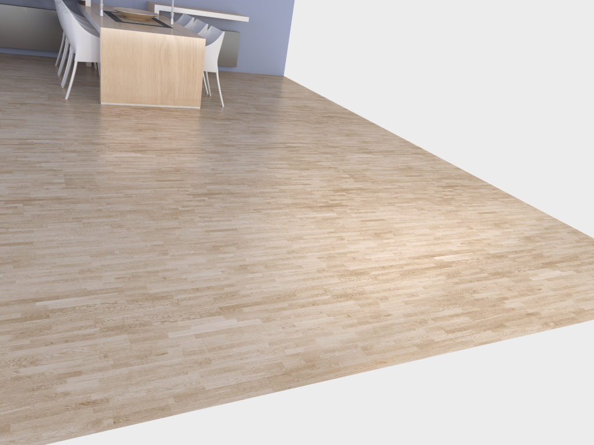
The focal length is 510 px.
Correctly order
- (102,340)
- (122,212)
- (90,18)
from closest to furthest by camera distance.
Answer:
(102,340), (122,212), (90,18)

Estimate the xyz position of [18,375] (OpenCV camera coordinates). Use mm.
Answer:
(-957, 528, 1770)

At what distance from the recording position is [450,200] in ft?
13.5

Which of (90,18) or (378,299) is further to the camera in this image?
(90,18)

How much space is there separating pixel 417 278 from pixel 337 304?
0.60 meters

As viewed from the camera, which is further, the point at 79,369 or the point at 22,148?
the point at 22,148

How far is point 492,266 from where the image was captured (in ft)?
10.3

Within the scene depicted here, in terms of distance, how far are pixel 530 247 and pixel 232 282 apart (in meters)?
2.14

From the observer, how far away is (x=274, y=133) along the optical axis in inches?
200

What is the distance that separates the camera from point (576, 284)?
3.10 meters

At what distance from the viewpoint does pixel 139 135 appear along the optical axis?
4.36 meters

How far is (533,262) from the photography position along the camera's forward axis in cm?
328

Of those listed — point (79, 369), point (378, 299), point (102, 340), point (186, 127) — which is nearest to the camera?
point (79, 369)

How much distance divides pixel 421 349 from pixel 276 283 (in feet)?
2.50

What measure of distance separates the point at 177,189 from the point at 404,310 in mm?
1744

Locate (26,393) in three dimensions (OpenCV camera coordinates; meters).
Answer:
(-0.90, 0.57, 1.71)

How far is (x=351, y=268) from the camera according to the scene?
9.30ft

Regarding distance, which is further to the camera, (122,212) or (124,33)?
(124,33)

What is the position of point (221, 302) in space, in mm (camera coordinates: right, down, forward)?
(-345, 366, 2347)

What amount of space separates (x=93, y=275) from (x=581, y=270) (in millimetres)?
2913

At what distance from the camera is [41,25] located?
6.47 m

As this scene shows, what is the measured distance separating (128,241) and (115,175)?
3.14 feet

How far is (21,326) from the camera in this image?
1996 millimetres
